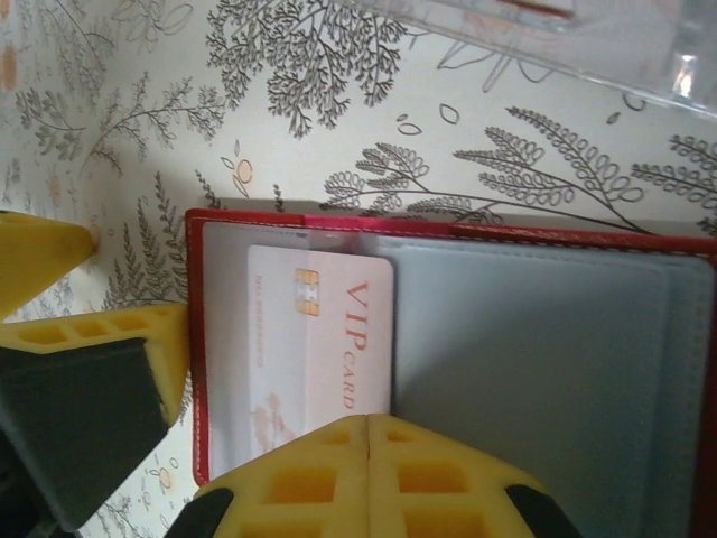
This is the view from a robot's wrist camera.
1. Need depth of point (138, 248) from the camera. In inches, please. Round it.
7 in
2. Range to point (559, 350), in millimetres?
83 mm
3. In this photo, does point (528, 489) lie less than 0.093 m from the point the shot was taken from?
Yes
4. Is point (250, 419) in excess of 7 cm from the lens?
Yes
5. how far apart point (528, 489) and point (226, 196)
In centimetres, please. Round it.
12 cm
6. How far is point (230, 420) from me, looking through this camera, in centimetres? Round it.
15 cm
